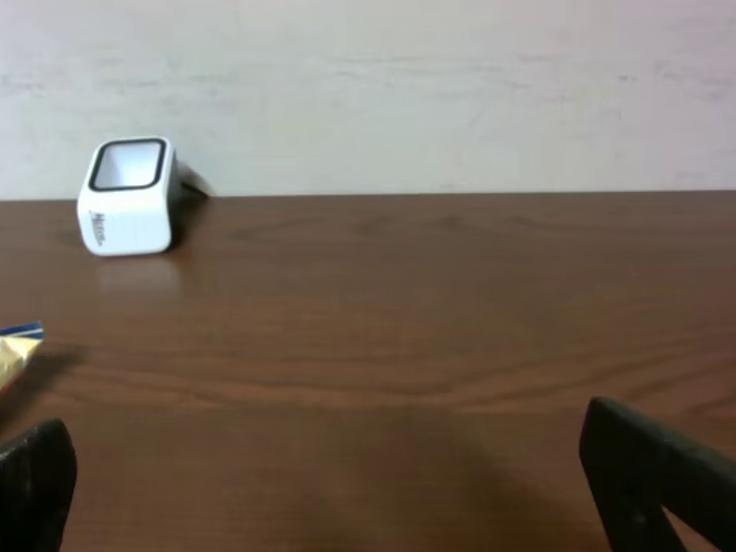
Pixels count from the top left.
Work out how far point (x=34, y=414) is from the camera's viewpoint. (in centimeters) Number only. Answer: 30.4
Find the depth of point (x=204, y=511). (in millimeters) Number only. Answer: 253
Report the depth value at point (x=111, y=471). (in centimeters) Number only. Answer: 27.1
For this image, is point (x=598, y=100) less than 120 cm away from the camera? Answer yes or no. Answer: Yes.
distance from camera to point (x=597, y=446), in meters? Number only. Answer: 0.090
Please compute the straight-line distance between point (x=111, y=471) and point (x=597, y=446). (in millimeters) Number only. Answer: 273
